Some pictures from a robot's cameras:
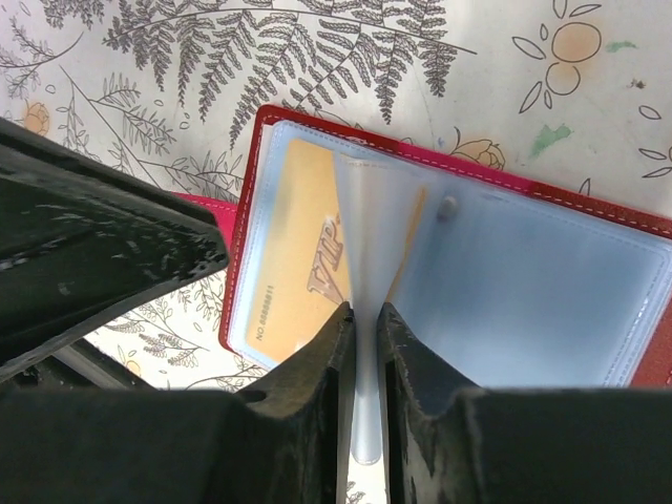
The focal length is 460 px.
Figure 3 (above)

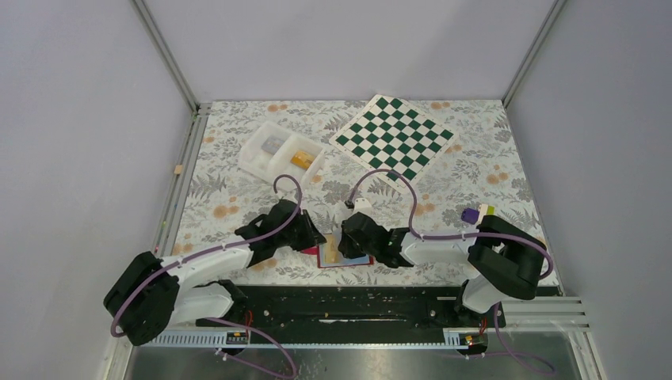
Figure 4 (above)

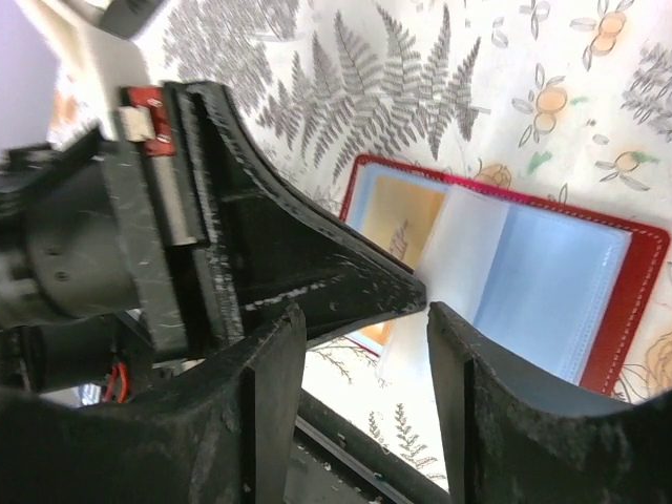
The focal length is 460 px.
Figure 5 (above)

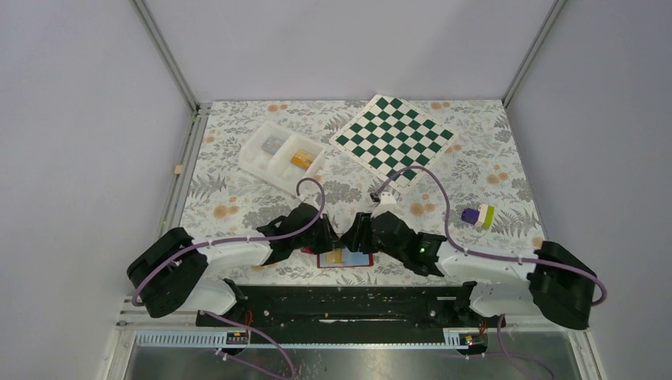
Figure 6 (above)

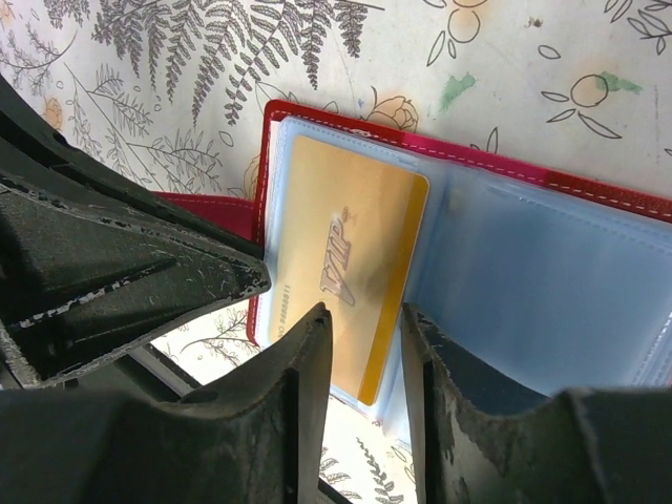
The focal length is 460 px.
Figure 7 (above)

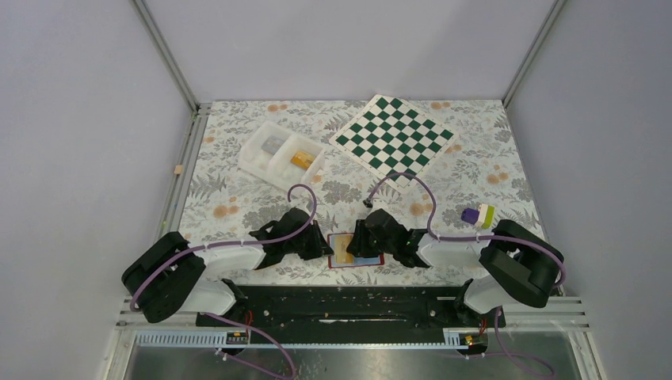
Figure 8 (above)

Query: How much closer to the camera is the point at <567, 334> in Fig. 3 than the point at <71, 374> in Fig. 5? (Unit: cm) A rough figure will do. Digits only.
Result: 25
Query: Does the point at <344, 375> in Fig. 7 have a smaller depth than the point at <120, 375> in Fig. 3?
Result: yes
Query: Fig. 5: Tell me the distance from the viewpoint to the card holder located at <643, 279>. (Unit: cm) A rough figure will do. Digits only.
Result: 17
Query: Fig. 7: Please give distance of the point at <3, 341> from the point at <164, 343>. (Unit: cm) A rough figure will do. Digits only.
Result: 12
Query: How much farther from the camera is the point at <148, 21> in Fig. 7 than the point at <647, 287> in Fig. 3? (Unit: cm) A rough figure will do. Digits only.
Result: 8
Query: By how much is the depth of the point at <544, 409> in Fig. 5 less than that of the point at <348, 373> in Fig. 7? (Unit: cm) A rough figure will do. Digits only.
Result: 11
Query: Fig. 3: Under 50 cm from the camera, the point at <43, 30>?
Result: yes
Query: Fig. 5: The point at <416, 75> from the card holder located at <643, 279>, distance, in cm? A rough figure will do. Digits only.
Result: 15
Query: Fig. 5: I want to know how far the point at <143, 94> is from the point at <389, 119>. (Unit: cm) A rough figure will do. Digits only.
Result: 14
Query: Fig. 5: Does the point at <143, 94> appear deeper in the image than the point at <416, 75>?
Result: no
